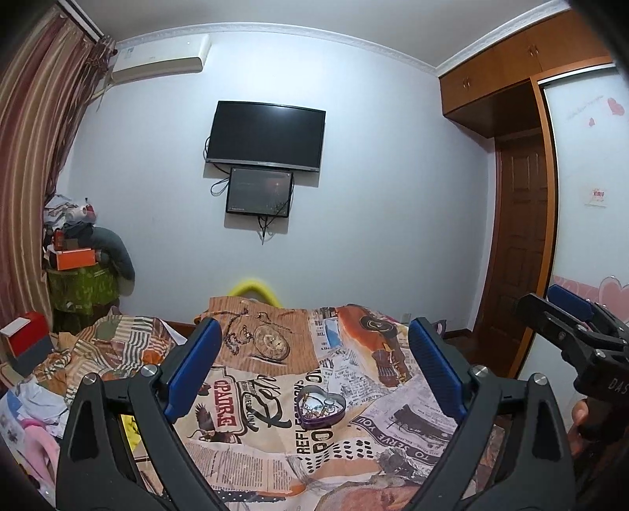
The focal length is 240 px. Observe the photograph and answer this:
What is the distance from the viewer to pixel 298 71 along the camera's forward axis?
1390 mm

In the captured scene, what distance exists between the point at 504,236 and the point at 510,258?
21.9 centimetres

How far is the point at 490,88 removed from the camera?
3.419ft

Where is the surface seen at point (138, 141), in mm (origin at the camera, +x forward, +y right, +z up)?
(1236, -1248, 793)

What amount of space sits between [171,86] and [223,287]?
5.057 feet

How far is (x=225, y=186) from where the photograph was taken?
4.696 feet

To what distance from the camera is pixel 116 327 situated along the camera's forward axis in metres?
0.79

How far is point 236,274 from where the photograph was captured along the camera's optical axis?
1526mm

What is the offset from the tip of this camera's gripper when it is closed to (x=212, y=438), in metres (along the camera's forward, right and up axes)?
(0.168, -0.179, -0.288)

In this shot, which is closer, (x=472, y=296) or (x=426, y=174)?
(x=426, y=174)

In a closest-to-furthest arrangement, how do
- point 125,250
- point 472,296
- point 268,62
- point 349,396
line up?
point 349,396
point 125,250
point 268,62
point 472,296

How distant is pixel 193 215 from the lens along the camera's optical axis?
55.58 inches

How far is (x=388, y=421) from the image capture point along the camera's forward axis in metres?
0.37

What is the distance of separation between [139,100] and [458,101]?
8.176ft

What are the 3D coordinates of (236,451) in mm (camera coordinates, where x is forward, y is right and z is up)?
(278, -127, -322)

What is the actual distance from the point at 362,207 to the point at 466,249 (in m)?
1.12

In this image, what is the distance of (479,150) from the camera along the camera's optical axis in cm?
178.8

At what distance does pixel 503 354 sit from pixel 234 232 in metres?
2.37

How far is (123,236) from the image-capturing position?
1.31 meters

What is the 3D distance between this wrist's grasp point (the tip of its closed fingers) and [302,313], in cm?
90.2

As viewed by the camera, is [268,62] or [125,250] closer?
[125,250]

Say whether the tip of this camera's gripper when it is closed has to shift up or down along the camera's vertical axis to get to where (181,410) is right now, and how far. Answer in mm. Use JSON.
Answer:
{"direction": "down", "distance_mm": 27}

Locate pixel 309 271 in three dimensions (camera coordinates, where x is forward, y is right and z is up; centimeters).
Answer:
(162.2, -3.4, -12.2)

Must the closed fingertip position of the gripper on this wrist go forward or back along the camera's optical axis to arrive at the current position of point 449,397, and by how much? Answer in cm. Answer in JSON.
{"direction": "back", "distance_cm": 5.4}

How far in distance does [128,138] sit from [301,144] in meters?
1.29

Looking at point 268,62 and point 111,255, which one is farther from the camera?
point 268,62

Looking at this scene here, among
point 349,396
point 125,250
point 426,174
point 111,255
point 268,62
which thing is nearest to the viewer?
point 349,396
